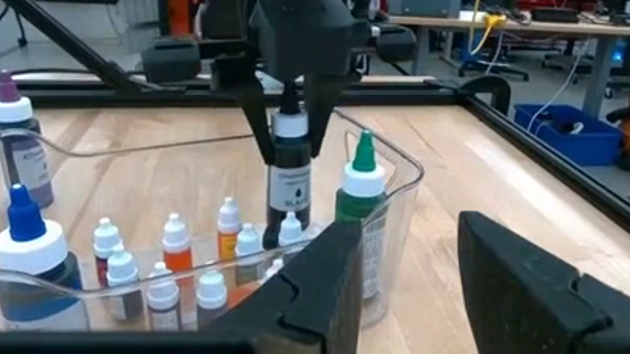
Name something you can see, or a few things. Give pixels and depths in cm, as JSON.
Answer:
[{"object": "larger green-capped bottle", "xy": [361, 199], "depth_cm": 31.6}]

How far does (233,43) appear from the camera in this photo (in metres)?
0.330

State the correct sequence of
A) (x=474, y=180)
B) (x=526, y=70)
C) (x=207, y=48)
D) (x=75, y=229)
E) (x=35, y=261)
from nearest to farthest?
(x=35, y=261) < (x=207, y=48) < (x=75, y=229) < (x=474, y=180) < (x=526, y=70)

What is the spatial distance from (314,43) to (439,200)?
0.890 ft

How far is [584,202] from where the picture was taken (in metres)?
0.492

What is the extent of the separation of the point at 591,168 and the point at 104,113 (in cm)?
245.0

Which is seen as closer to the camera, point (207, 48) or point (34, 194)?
point (207, 48)

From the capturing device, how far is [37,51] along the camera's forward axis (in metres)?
3.696

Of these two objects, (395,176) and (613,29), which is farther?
(613,29)

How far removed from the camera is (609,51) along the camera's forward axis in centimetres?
256.8

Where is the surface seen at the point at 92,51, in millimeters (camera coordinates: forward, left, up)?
(677, 292, 168)

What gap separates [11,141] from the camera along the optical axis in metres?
0.424

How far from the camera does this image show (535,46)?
3937 millimetres

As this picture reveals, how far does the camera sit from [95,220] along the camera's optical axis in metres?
0.450

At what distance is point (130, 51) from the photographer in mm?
2915

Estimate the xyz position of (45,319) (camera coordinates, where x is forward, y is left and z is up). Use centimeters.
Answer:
(24.5, 12.3, -6.5)

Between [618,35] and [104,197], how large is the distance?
2564 mm

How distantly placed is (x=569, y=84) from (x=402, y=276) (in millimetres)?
3617
